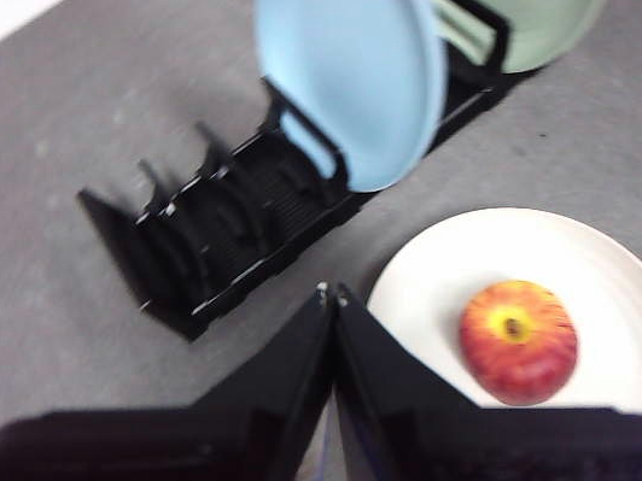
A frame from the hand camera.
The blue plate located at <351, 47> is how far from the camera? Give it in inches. 16.5 in
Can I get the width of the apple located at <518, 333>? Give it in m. 0.063 m
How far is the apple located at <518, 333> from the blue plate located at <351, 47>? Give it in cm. 23.7 cm
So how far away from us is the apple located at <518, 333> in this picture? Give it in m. 0.315 m
